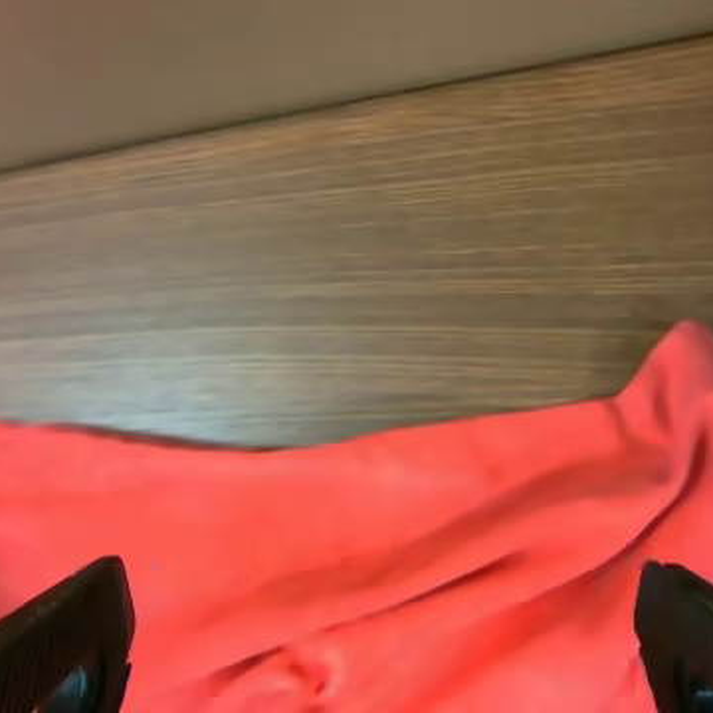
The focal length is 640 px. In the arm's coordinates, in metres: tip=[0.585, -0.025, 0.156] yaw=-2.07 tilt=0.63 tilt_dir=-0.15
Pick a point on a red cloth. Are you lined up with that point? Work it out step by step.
Red cloth: at (385, 573)
Going straight down, the gripper lands at: (499, 510)
Offset right in the picture ~ -0.048 m
Offset up in the picture ~ -0.027 m
Picture right, in the arm's axes = (cos(yaw), sin(yaw)) = (cos(-2.07), sin(-2.07)) = (-0.479, -0.878)
Picture up, in the arm's axes = (-sin(yaw), cos(yaw)) = (0.878, -0.479)
Move = offset right * picture right + offset up * picture up = -0.048 * (-0.479, -0.878) + (-0.027) * (0.878, -0.479) = (-0.001, 0.055) m
New position = tip + move = (0.585, -0.025) + (-0.001, 0.055) = (0.584, 0.030) m
Distance to move = sqrt((-0.001)**2 + 0.055**2) = 0.055 m
Lined up (within 0.02 m)? 0.055 >= 0.02, so no
